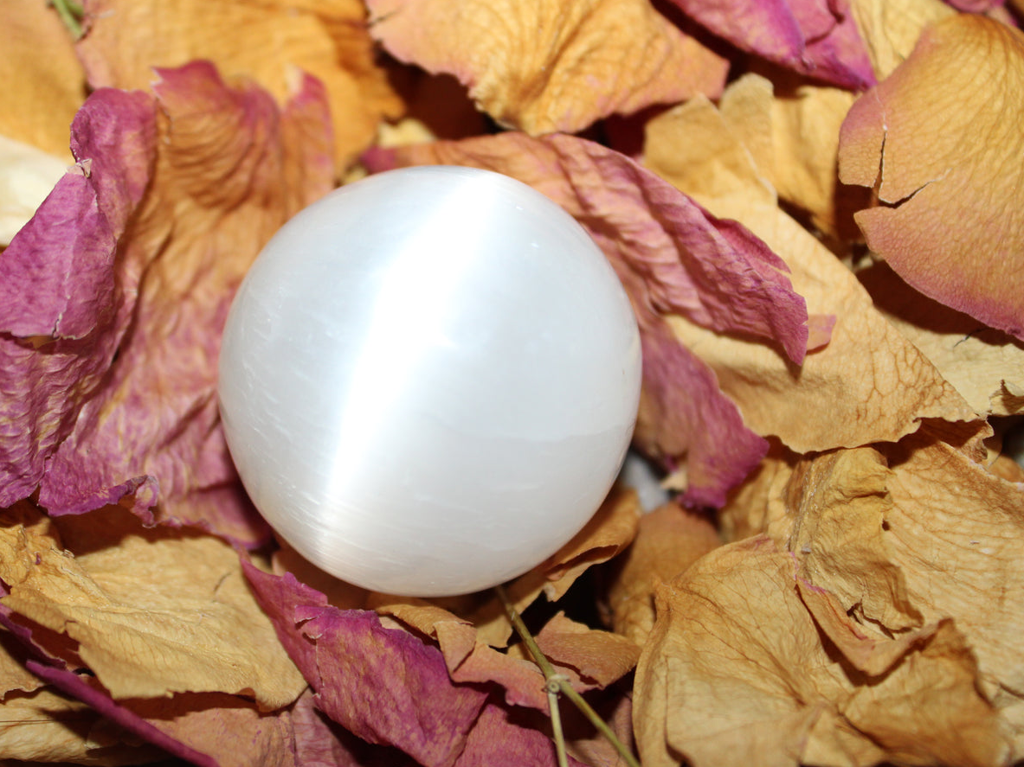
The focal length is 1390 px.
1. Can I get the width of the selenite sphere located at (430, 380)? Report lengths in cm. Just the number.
3.8
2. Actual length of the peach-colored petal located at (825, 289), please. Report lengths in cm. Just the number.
3.9
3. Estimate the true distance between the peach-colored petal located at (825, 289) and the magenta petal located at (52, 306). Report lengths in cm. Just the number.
7.5
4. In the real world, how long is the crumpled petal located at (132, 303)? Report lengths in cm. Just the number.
4.7
